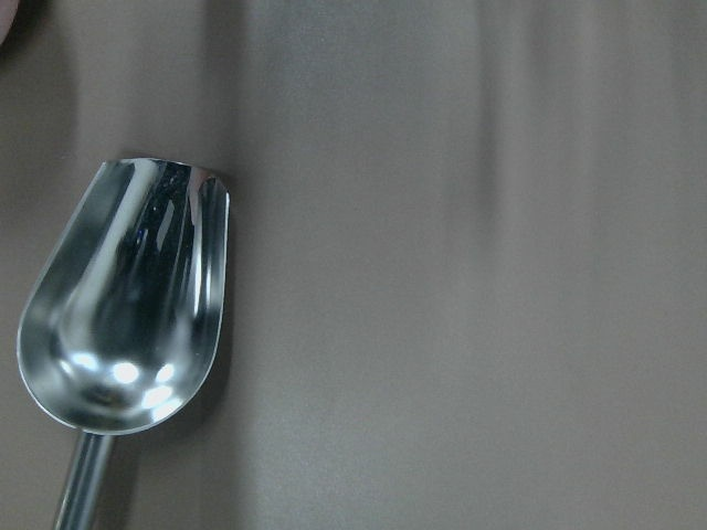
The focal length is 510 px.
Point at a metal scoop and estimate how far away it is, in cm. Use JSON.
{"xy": [123, 310], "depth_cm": 26.6}
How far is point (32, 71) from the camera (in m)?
0.291
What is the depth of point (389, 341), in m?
0.307
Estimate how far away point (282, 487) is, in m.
0.305
